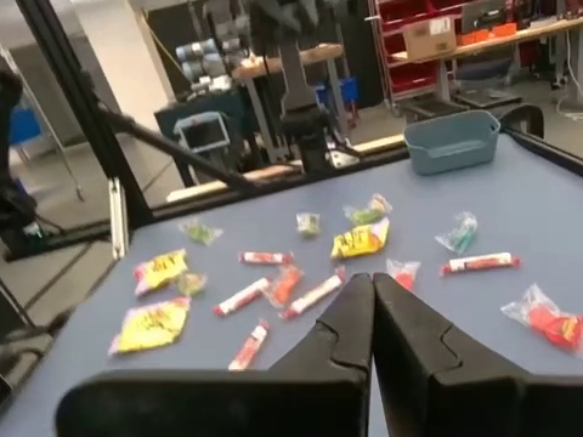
Q1. Along the gripper's pointing direction, how far is the fingertip plane from the yellow packet @ (x=363, y=240)?
A1. Around 35.5 cm to go.

